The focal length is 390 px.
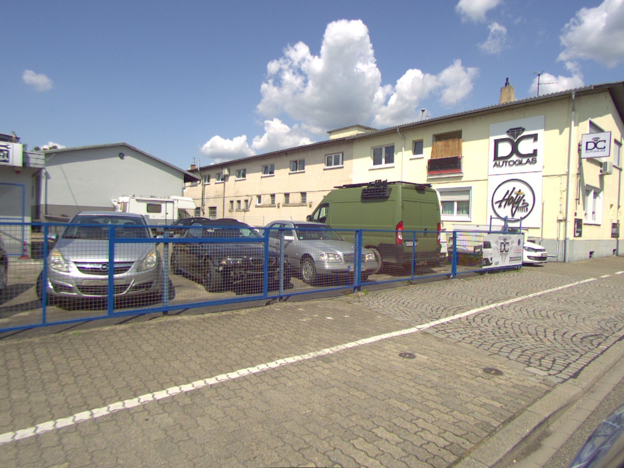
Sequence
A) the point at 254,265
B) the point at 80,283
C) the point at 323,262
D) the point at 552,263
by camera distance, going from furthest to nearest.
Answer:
the point at 552,263 > the point at 323,262 > the point at 254,265 > the point at 80,283

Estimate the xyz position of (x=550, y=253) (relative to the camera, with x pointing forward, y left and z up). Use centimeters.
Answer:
(1530, -928, -72)

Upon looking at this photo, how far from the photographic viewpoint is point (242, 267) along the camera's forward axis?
603 cm

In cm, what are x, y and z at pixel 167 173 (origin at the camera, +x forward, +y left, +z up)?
(3392, 1283, 512)

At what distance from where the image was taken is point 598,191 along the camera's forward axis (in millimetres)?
20030

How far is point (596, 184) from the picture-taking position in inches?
743

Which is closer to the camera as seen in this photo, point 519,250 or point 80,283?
point 80,283

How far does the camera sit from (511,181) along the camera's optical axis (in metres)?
19.1

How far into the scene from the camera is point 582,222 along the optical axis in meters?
17.5

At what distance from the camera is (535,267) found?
1440 cm

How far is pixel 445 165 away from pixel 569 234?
6.87 metres

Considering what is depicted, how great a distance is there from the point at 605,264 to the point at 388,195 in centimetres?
1158

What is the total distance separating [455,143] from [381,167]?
17.2ft

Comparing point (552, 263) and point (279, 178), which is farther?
point (279, 178)

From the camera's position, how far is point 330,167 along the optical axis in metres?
28.6

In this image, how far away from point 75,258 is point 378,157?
22.4 m

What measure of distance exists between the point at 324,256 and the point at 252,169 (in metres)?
30.4

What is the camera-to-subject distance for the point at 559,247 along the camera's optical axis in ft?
57.6

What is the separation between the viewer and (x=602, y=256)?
19.9 metres

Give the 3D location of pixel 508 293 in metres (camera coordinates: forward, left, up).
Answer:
(8.47, -4.24, -1.24)

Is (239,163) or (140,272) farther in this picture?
(239,163)

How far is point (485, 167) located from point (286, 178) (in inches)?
659

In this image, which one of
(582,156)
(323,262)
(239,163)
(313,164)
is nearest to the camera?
(323,262)
